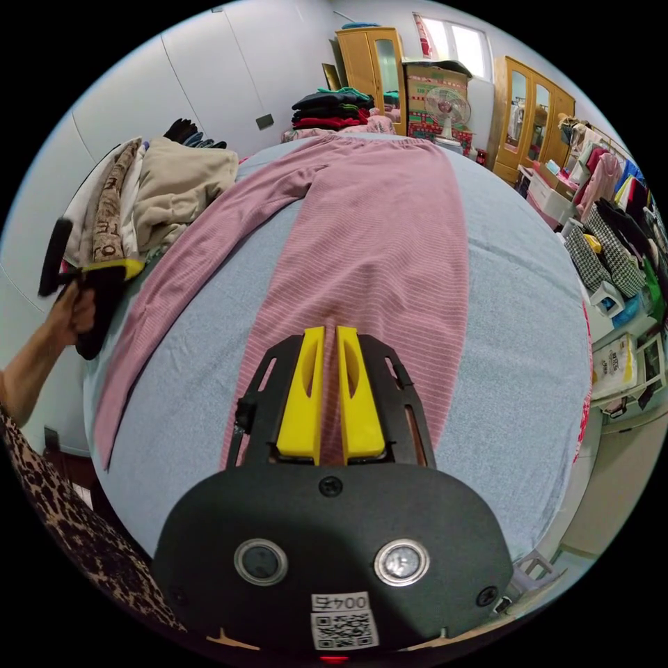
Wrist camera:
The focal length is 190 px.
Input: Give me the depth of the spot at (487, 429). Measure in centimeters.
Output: 13.1 cm
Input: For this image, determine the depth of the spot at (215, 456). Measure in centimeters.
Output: 16.3 cm
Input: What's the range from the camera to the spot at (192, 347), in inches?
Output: 8.8 in
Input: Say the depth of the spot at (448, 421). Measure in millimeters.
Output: 142 mm
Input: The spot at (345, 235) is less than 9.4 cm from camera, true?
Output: nope
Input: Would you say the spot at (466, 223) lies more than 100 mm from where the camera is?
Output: yep
